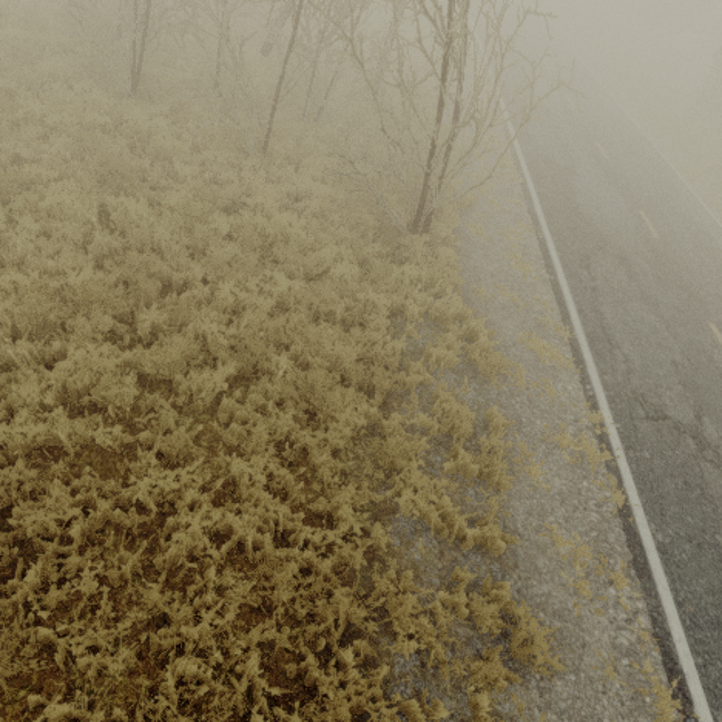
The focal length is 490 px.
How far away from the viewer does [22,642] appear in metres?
4.63

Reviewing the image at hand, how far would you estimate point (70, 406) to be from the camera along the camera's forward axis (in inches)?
240

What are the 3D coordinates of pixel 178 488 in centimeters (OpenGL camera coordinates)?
(-212, -143, -574)

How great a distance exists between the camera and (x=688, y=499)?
26.3 ft

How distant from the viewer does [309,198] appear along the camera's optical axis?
10526mm

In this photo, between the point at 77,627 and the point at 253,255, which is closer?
the point at 77,627

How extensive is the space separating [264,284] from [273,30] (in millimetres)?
6584

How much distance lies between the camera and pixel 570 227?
13.0 meters

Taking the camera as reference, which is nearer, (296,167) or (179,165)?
(179,165)

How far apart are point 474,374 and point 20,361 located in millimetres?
6701

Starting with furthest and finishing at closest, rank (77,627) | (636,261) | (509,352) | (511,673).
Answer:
(636,261), (509,352), (511,673), (77,627)

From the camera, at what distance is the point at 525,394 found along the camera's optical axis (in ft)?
28.4

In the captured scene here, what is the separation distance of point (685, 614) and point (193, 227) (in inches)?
363

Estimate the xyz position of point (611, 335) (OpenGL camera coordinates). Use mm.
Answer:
(5029, 581, -10282)

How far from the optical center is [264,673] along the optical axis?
16.9 ft

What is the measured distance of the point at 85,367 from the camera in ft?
19.7

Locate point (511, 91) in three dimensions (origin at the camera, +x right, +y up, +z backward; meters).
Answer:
(6.19, 11.19, -19.77)

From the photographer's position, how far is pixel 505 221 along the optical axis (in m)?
12.5

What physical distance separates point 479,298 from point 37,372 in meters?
7.72

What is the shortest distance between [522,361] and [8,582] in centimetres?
796

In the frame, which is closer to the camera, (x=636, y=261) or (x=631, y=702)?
(x=631, y=702)

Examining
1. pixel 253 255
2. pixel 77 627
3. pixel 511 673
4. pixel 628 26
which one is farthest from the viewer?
pixel 628 26

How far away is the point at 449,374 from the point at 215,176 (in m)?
6.31
